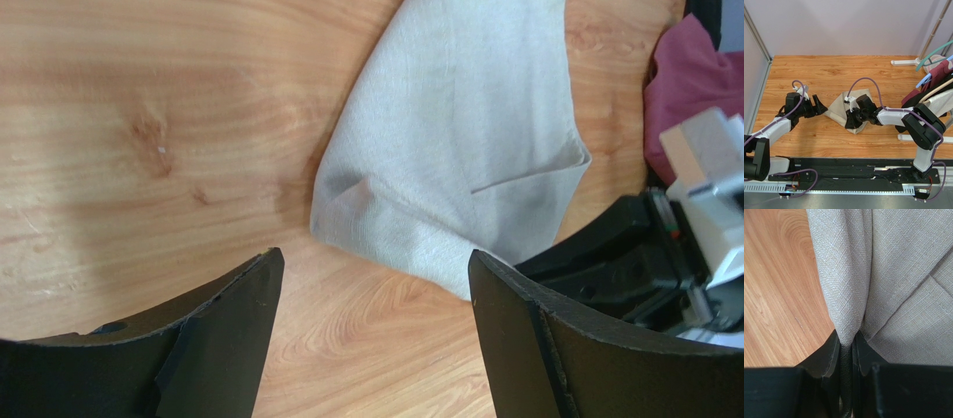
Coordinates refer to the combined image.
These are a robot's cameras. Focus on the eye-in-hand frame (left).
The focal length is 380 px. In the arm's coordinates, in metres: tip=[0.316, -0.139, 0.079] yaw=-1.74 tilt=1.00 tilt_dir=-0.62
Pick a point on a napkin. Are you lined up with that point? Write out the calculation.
Napkin: at (454, 147)
Where the gripper would land if lowered straight down: (303, 244)
Error right in the picture ≈ 0.114 m
Error up in the picture ≈ 0.064 m
Picture right, in the arm's axes = (cos(yaw), sin(yaw)) = (cos(-1.74), sin(-1.74)) = (-0.168, -0.986)
Picture up, in the arm's axes = (-sin(yaw), cos(yaw)) = (0.986, -0.168)
Move = error right · picture right + error up · picture up = 0.114 · (-0.168, -0.986) + 0.064 · (0.986, -0.168) = (0.044, -0.123) m
Target = tip + move = (0.316, -0.139) + (0.044, -0.123) = (0.360, -0.262) m
Length of the move = √(0.044² + (-0.123)²) = 0.131 m
Lined up (within 0.02 m)? 0.131 ≥ 0.02, so no
